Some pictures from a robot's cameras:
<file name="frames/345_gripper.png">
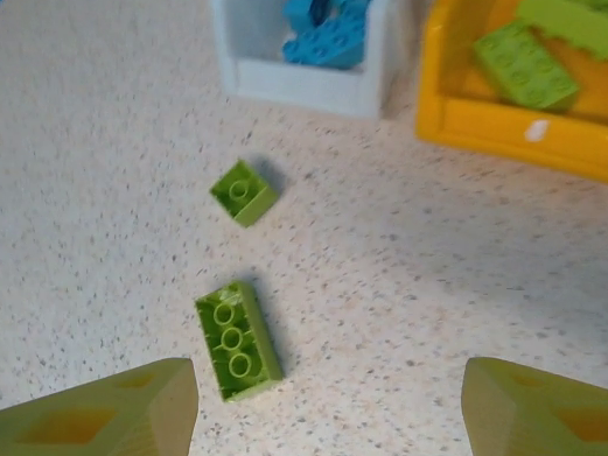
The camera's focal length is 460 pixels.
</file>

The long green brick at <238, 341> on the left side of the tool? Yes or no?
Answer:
yes
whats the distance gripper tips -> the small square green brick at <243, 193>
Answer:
Around 22.9 centimeters, I'd say.
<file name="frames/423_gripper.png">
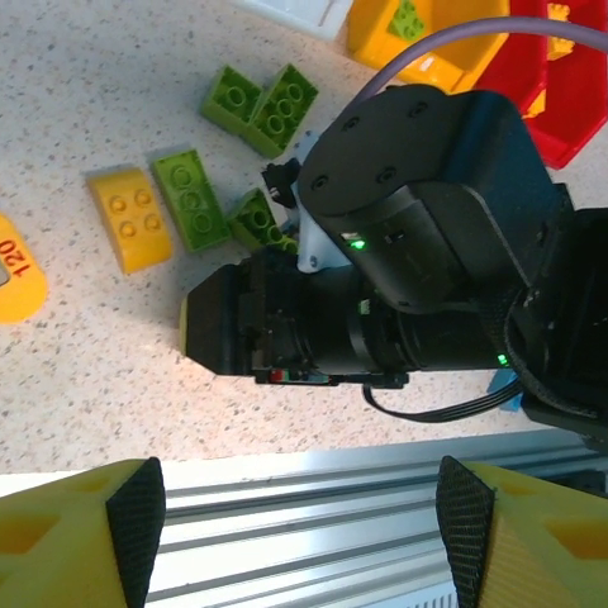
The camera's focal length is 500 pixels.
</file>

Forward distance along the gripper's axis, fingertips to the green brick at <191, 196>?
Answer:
Roughly 25.8 centimeters ahead of the tips.
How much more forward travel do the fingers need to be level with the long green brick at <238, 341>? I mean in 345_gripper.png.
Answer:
About 14.4 centimeters, forward only.
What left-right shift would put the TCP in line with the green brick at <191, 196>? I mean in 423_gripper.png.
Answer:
Maybe 7.5 centimeters left.
